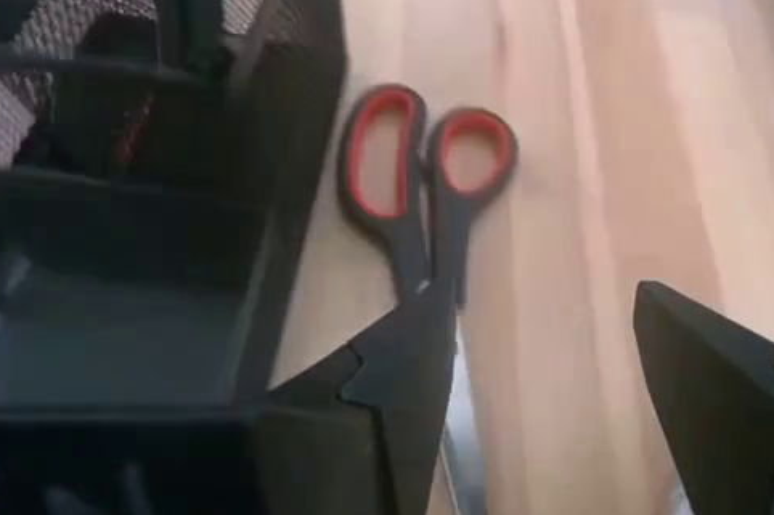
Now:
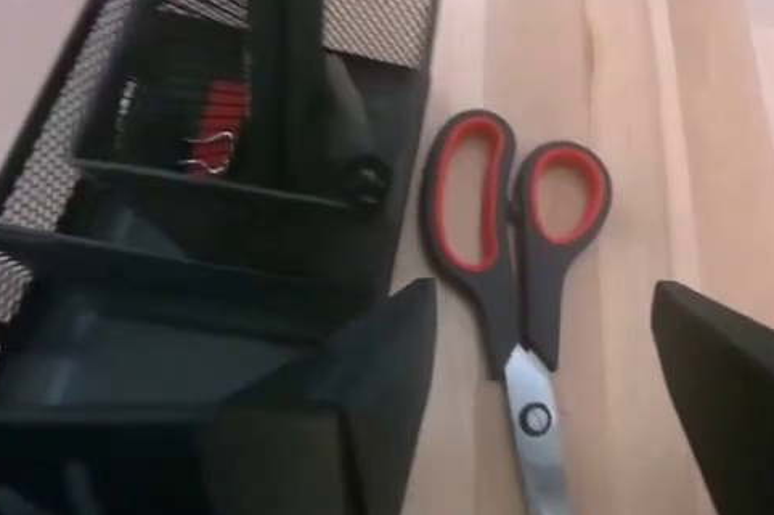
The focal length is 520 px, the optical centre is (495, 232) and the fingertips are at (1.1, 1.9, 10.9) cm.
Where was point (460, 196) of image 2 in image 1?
[376, 158]
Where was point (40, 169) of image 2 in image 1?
out of view
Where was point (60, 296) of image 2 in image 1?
[2, 248]
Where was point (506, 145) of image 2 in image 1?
[419, 112]
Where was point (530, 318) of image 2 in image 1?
[438, 260]
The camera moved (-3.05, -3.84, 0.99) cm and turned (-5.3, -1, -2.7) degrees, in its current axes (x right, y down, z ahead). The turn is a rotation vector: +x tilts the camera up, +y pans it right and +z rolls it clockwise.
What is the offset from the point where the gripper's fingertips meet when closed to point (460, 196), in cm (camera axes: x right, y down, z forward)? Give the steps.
In image 1: (376, 158)
Lens distortion: small
With the camera's turn undone = (376, 158) rotated by (5.3, 1, 2.7) degrees = (388, 103)
Parallax in y = 103 - 196 = -93 px
Pixels from centre = 103 - 232 = -129 px
Depth = (focal length * move down - pixels from centre * move ahead) / parallax = (520 * (-3.84) - (-129) * 0.99) / (-93) = (-1996.8 - (-127.71)) / (-93) = -1869.09 / (-93) = 20.1 cm
Right of the camera = (x - centre x) * depth / focal length = (460 - 495) * 20.1 / 520 = -1.4 cm
Down from the camera = (y - centre y) * depth / focal length = (196 - 232) * 20.1 / 520 = -1.4 cm
From the fingertips = (right, down, depth) - fingertips = (-1.4, -1.4, 20.1) - (1.1, 1.9, 10.9) = (-2.5, -3.3, 9.2) cm
If I closed now, would that point be between the fingertips? no
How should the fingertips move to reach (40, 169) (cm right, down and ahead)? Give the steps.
In image 1: out of view, so can't triangulate
Depth: about 15.5 cm
Right of the camera = (x - centre x) * depth / focal length = (40 - 495) * 15.5 / 520 = -13.6 cm
Down from the camera = (y - centre y) * depth / focal length = (169 - 232) * 15.5 / 520 = -1.9 cm
From the fingertips = (right, down, depth) - fingertips = (-13.6, -1.9, 15.5) - (1.1, 1.9, 10.9) = (-14.7, -3.8, 4.6) cm
If I closed now, would that point be between the fingertips? no
